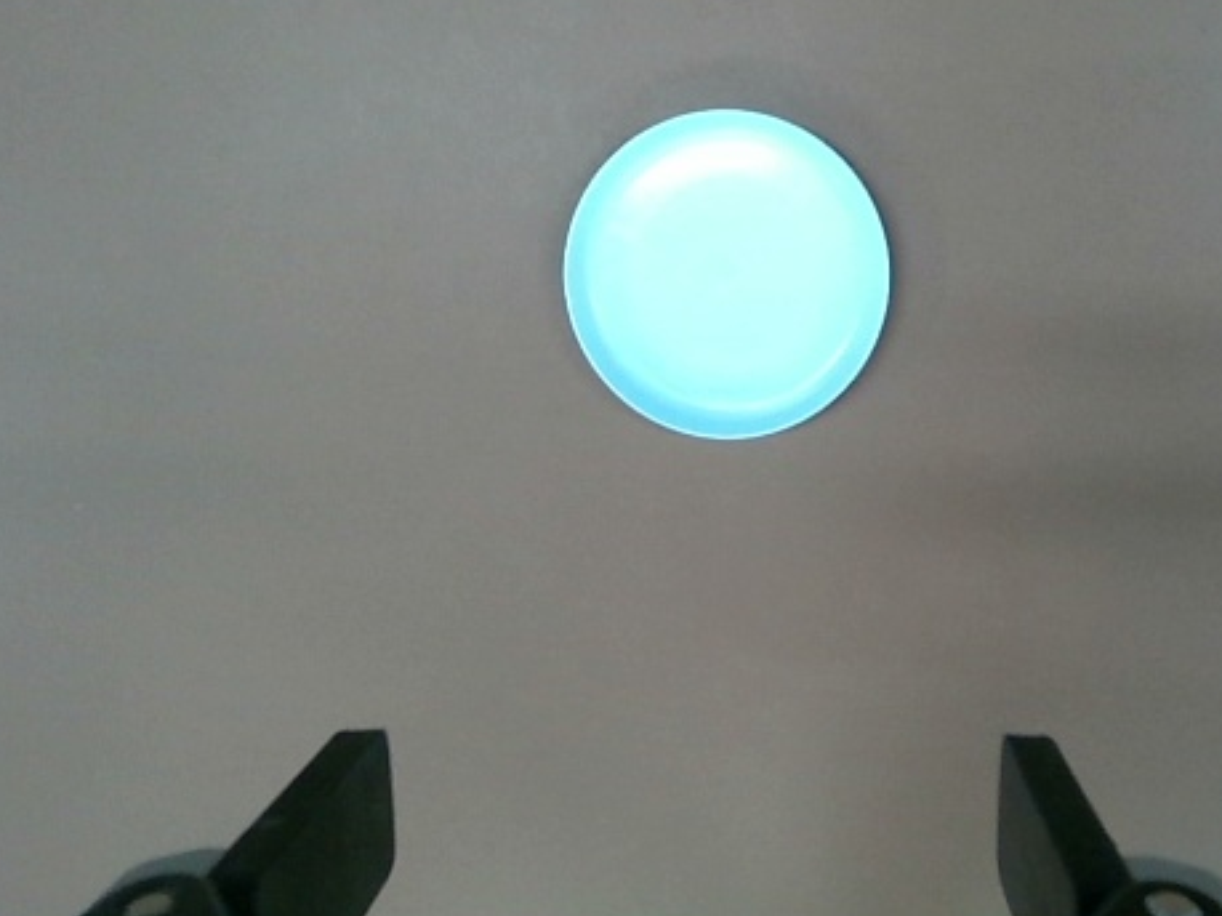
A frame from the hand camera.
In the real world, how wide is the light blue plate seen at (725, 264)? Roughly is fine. roughly 18 centimeters
